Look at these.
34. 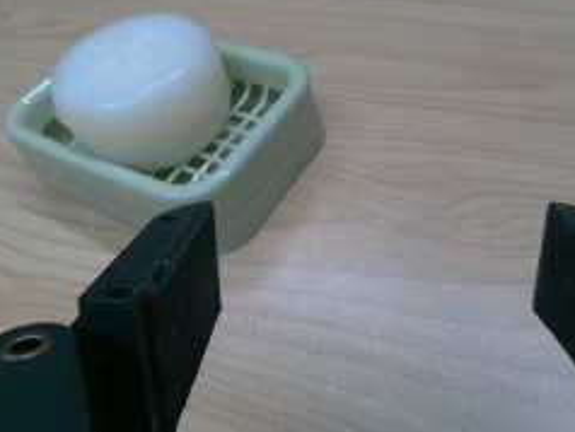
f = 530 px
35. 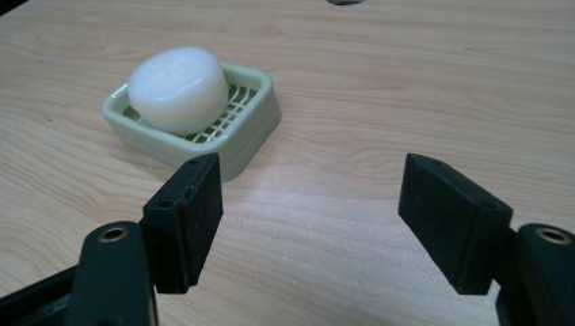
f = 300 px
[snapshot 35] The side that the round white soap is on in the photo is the left.
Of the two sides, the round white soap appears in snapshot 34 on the left.
